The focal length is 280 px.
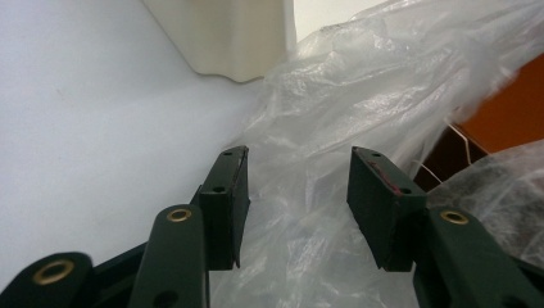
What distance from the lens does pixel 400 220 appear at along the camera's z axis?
0.07 meters

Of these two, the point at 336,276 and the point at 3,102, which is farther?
the point at 3,102

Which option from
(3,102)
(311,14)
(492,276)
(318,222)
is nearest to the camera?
(492,276)

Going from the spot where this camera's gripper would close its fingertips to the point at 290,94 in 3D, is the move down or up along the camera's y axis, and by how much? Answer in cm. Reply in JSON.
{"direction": "up", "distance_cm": 3.7}

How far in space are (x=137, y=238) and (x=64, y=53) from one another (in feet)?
0.36

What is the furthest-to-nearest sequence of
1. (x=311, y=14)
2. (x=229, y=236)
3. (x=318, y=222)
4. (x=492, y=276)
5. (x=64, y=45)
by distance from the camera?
(x=311, y=14)
(x=64, y=45)
(x=318, y=222)
(x=229, y=236)
(x=492, y=276)

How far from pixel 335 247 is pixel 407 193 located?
34 millimetres

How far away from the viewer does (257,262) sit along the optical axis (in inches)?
3.50

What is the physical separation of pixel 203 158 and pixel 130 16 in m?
0.11

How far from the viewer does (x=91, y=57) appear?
0.475ft

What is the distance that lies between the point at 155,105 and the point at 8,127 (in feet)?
0.20

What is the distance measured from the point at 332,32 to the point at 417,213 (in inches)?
5.53

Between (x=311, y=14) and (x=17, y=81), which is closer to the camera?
(x=17, y=81)

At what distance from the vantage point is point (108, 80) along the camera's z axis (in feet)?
0.45

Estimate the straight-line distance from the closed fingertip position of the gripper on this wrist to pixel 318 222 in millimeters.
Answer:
23

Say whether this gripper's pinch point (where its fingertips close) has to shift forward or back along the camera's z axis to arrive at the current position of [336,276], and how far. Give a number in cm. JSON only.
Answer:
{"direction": "back", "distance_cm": 2.4}

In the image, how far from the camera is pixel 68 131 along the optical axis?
12.0 centimetres

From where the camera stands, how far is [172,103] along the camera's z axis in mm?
134

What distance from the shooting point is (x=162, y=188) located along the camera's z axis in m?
0.11

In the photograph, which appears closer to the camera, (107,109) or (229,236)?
(229,236)

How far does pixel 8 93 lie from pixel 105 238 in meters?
0.09

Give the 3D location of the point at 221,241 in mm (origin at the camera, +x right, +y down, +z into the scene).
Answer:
(-13, 23, 73)

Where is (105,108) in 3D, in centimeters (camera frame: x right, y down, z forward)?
(-7.7, -2.1, 12.9)

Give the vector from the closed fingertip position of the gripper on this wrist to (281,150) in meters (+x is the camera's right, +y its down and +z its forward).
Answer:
(-0.006, -0.009, 0.006)

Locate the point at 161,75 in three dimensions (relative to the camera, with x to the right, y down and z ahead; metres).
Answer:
(-0.057, -0.041, 0.143)

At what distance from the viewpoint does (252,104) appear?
0.13 metres

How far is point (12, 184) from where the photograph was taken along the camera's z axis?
10.6 centimetres
